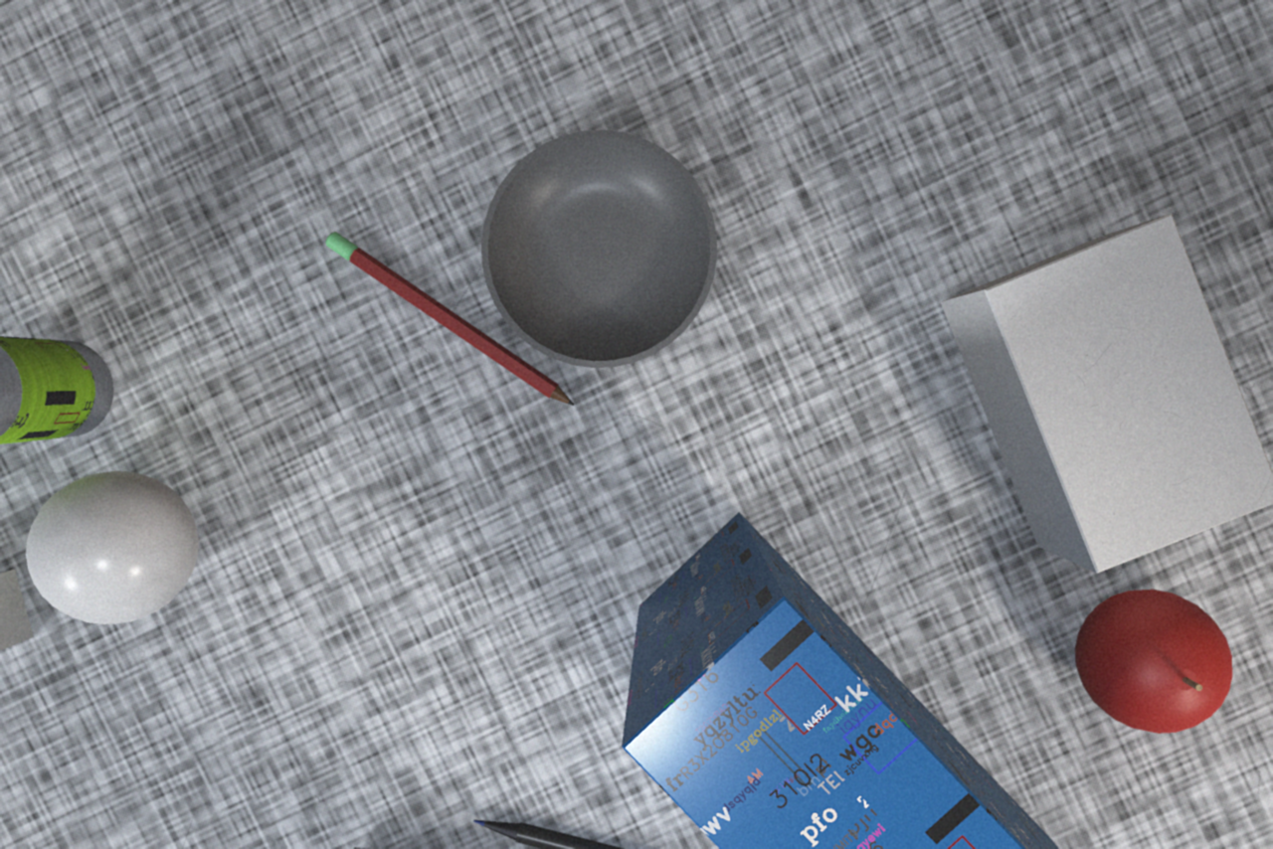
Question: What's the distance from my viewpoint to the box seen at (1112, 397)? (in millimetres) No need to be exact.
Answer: 385 millimeters

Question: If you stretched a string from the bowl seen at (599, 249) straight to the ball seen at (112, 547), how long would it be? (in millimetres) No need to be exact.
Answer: 241 millimeters

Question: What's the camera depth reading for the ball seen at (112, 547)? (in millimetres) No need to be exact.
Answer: 401 millimeters

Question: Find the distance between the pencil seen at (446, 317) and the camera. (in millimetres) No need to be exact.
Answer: 448 millimeters

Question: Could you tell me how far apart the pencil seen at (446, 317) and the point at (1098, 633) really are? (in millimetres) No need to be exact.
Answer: 317 millimeters

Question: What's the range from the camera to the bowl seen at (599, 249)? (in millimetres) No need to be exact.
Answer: 447 millimeters

